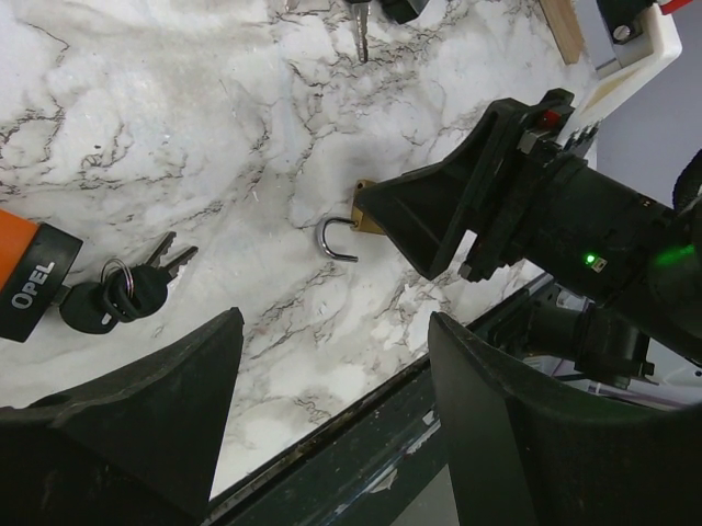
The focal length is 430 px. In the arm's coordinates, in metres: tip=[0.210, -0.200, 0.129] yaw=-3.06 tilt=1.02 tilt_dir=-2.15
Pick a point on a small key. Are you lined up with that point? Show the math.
Small key: at (362, 27)
Going straight down, the gripper lands at: (188, 283)
Offset right in the picture ~ 0.125 m
Offset up in the picture ~ 0.161 m
Picture right, in the arm's axes = (cos(yaw), sin(yaw)) = (cos(-3.06), sin(-3.06)) = (-0.997, -0.082)
Picture up, in the arm's axes = (-sin(yaw), cos(yaw)) = (0.082, -0.997)
Move = offset right * picture right + offset up * picture up = 0.125 * (-0.997, -0.082) + 0.161 * (0.082, -0.997) = (-0.111, -0.171) m
Goal = tip + move = (0.210, -0.200) + (-0.111, -0.171) = (0.099, -0.371) m
Length of the move = sqrt((-0.111)**2 + (-0.171)**2) = 0.204 m
Lined up (within 0.02 m)? 0.204 >= 0.02, so no
